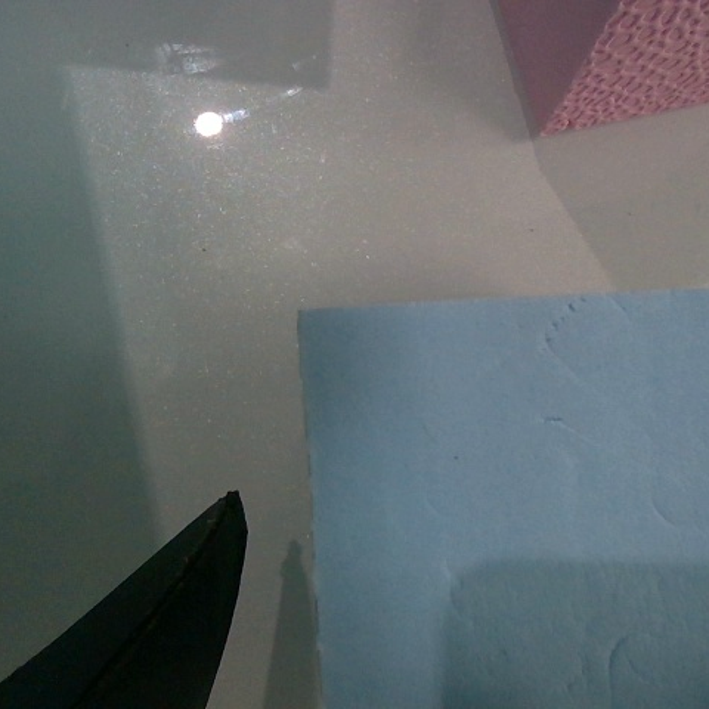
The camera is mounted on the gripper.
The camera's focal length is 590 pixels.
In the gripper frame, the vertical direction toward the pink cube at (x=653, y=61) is up.
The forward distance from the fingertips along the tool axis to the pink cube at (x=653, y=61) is 4.7 centimeters.
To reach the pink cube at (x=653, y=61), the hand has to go right.
